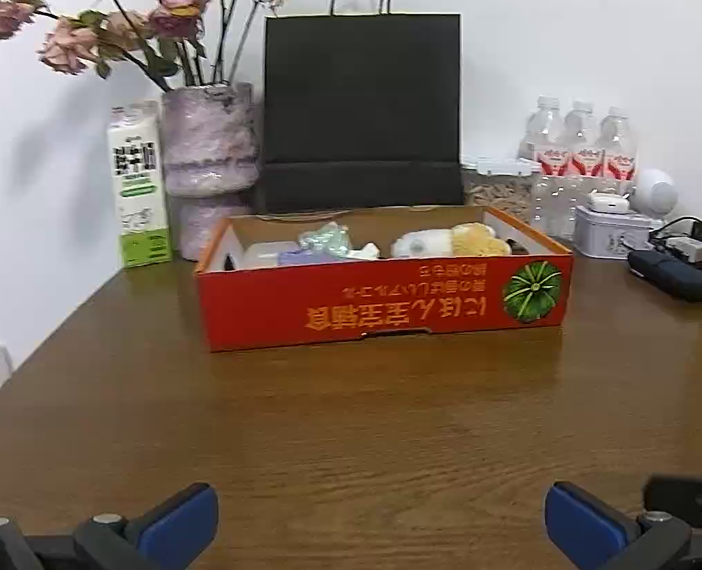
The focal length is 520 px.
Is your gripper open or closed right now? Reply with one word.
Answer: Open
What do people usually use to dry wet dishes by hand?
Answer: A dish towel
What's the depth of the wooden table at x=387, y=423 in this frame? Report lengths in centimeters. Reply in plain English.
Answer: The wooden table at x=387, y=423 is at a depth of 32 cm.
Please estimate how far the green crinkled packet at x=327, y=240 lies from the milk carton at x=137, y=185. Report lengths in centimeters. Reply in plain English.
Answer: The vector from the green crinkled packet at x=327, y=240 to the milk carton at x=137, y=185 has a length of 30 cm.
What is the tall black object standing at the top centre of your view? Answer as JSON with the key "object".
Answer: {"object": "black paper bag"}
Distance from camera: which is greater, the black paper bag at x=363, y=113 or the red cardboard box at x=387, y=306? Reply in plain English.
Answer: Comparing the black paper bag at x=363, y=113 with the red cardboard box at x=387, y=306, the object at greater depth is the black paper bag.
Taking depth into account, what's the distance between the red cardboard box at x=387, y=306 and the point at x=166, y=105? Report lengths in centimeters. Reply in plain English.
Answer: The estimated distance from the point at x=166, y=105 to the red cardboard box at x=387, y=306 is 43 cm.
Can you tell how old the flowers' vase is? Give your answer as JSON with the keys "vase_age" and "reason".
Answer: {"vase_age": null, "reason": "A photo can't show how old the vase is."}
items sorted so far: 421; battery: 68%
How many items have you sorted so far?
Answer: I have sorted 421 items so far.
